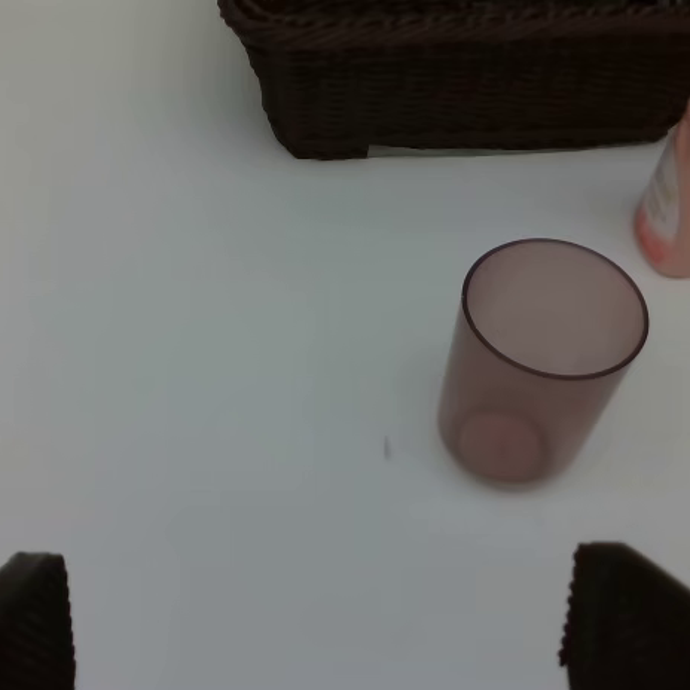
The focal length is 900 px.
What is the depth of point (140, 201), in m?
0.508
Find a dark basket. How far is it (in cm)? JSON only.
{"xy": [360, 73], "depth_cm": 46.9}
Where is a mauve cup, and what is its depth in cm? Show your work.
Pixel: (550, 330)
Edges: (521, 481), (569, 242)
Span in the image = √((569 - 521)² + (481 - 242)²) = 244 px
Actual span ≈ 10.3 cm
Depth = focal length · actual span / span in the image = 900 · 10.3 / 244 = 38.0 cm
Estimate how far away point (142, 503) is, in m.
0.398
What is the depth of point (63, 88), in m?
0.564
